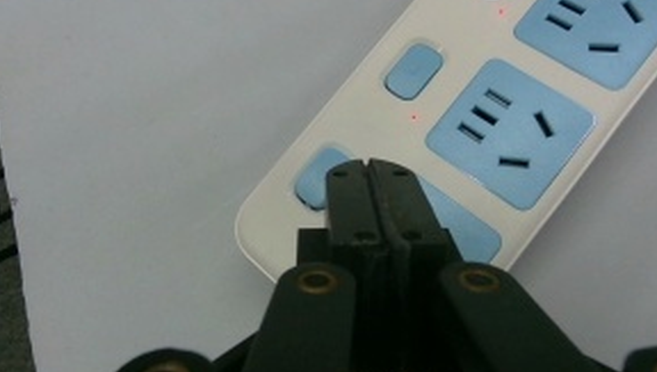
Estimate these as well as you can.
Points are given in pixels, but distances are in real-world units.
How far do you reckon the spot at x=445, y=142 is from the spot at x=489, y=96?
~18 millimetres
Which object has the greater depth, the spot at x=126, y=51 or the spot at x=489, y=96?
The spot at x=126, y=51
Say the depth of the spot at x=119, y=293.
~185 millimetres
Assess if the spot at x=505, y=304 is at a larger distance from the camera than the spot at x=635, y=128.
No
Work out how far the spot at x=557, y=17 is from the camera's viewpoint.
~142 millimetres
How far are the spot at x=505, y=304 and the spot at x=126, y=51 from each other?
~202 millimetres
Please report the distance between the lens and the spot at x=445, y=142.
~140 millimetres
